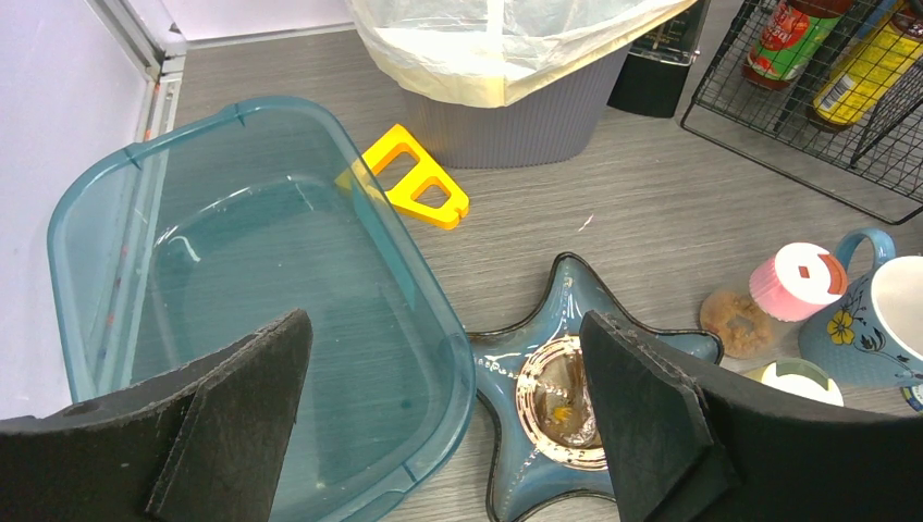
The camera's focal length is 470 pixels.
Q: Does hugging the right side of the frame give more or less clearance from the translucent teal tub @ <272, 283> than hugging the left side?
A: More
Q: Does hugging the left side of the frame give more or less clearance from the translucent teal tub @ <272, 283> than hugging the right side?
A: Less
